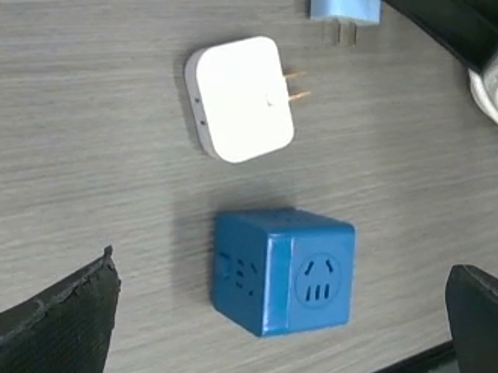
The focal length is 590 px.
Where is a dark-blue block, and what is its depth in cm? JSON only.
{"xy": [284, 260], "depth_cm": 30.9}
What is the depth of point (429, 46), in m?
0.428
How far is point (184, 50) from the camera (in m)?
0.325
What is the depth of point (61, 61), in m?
0.290
